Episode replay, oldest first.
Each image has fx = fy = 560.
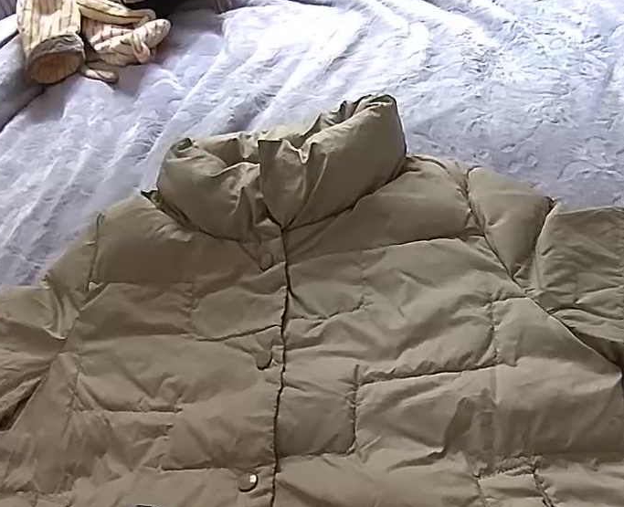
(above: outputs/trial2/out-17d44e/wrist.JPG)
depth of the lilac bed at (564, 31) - 69.5cm
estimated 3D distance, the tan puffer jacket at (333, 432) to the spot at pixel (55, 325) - 29.9cm
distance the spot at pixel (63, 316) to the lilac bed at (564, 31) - 71.2cm
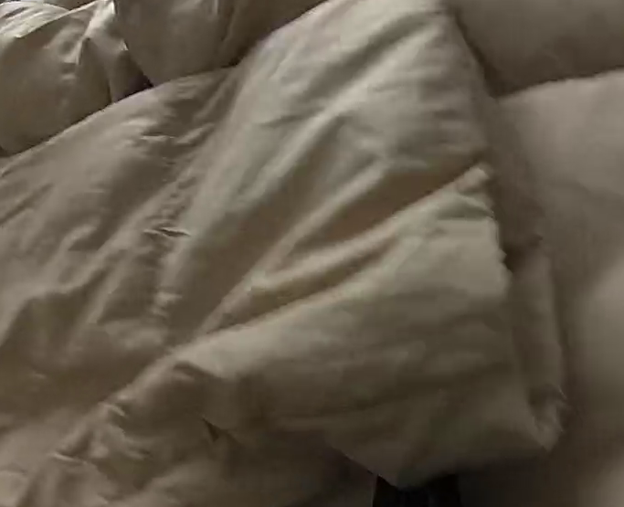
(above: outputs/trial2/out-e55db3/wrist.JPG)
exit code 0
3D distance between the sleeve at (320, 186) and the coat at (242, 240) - 2.0cm
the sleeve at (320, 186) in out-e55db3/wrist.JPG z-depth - 11.5cm
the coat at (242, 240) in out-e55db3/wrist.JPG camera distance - 12.1cm
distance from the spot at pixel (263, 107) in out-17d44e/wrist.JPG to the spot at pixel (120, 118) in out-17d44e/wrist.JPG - 22.7cm
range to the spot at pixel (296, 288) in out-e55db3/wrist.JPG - 10.5cm
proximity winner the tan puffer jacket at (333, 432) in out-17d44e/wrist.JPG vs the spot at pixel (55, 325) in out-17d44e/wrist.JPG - the tan puffer jacket at (333, 432) in out-17d44e/wrist.JPG
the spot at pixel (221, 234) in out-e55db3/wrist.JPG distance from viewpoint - 12.4cm
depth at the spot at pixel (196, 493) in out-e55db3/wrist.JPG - 10.7cm
